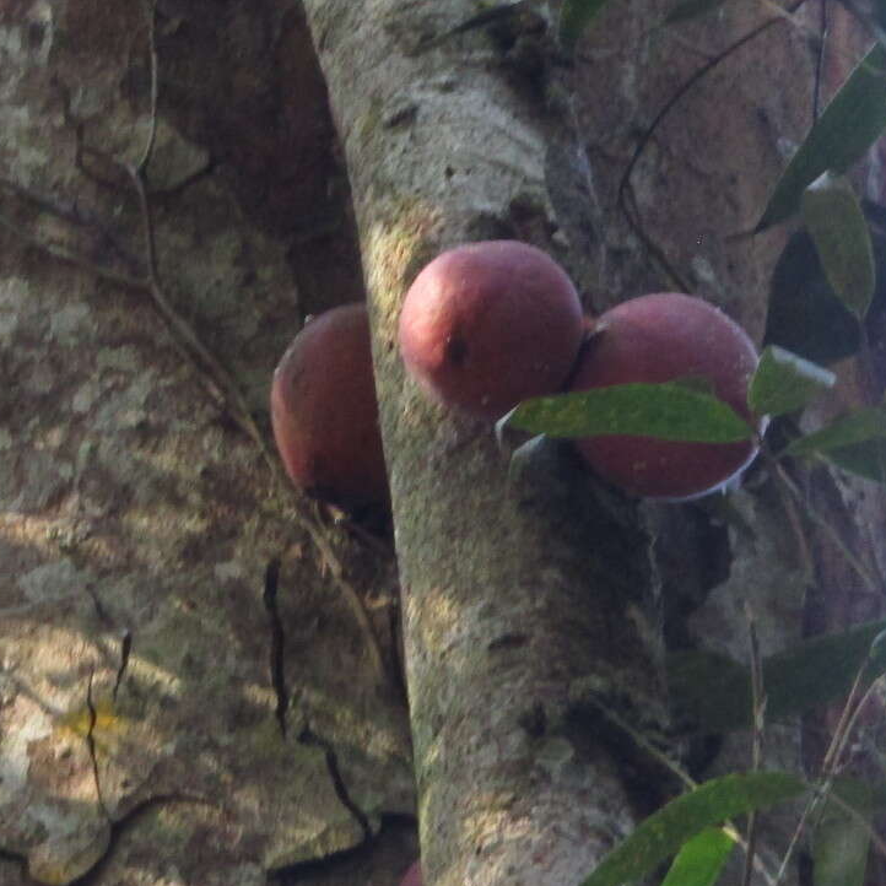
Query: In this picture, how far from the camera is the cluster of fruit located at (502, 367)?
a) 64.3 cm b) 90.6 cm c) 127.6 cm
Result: c
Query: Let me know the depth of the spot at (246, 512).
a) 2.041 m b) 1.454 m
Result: b
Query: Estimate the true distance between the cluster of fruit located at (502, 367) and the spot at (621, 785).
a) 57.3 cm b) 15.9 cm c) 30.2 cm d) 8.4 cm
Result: b
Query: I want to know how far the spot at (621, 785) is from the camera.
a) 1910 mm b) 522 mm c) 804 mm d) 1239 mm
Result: d
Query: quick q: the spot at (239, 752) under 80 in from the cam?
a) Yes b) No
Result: a
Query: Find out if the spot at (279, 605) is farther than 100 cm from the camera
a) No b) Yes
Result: b
